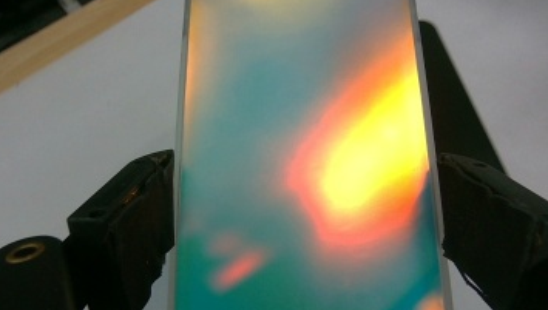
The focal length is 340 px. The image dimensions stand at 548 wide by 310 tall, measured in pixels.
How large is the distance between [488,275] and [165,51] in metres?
0.29

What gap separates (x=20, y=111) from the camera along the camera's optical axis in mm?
277

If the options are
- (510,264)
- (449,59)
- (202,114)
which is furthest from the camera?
(449,59)

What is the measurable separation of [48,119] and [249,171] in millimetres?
259

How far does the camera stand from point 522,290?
6.1 cm

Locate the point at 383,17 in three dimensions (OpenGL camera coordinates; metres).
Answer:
(0.030, 0.038, -0.092)

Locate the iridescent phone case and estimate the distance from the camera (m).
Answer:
(309, 167), 0.082 m

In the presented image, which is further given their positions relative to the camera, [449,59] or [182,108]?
[449,59]

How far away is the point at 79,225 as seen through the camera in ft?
0.21

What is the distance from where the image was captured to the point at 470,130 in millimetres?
207

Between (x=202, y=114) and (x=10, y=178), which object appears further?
(x=10, y=178)

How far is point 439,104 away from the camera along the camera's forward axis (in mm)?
219

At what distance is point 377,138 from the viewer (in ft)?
0.28

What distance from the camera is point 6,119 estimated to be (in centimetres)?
27.4

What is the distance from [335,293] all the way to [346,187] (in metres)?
0.03

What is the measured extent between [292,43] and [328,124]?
0.079ft

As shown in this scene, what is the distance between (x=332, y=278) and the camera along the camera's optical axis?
77mm

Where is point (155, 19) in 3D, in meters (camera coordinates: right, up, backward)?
(-0.114, 0.130, -0.320)
